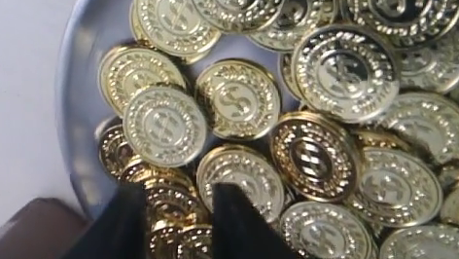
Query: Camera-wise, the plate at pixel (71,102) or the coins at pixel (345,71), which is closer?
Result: the coins
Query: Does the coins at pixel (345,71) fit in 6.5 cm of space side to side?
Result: yep
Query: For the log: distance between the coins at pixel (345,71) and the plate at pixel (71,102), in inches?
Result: 4.2 in
